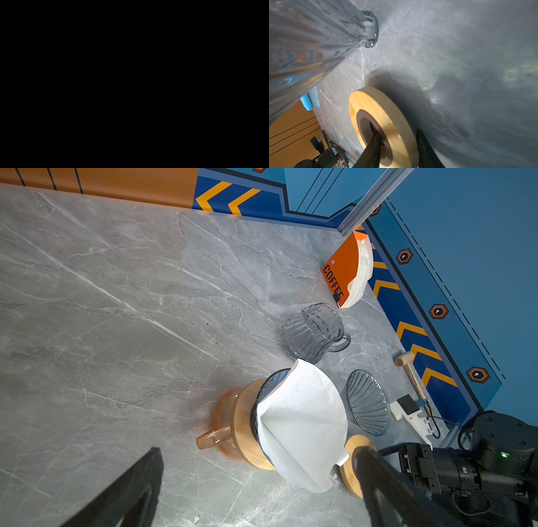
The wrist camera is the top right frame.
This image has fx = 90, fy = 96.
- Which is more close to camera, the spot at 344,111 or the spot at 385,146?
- the spot at 385,146
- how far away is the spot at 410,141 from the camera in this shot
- approximately 2.7 inches
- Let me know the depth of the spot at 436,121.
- approximately 3.1 inches
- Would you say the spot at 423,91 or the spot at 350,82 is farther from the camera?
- the spot at 350,82
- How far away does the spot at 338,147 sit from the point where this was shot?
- approximately 15.4 inches
